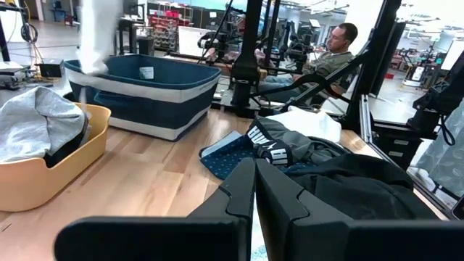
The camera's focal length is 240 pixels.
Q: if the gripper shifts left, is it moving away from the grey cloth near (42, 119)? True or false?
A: False.
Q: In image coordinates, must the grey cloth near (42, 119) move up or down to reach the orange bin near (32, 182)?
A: down
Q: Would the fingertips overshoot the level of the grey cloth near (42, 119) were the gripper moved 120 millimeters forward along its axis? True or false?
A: False.
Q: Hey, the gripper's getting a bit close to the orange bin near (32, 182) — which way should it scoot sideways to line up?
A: left
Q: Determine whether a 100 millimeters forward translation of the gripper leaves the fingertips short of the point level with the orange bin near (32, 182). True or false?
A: True.
